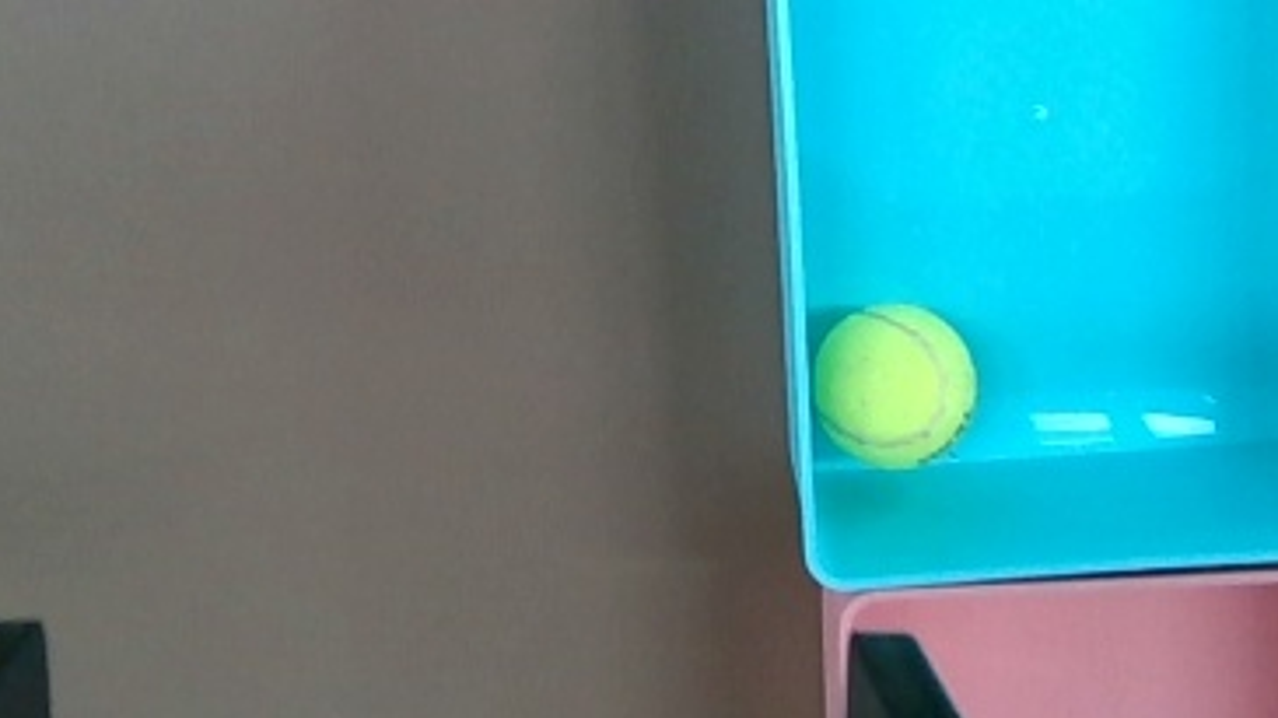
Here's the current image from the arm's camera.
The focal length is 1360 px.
In a horizontally flipped, selfie-style version of this photo, is the yellow-green tennis ball on the left or right?
Answer:
left
To push the yellow-green tennis ball out of the shot without it ever being centred, should the camera turn left or right?
Answer:
left
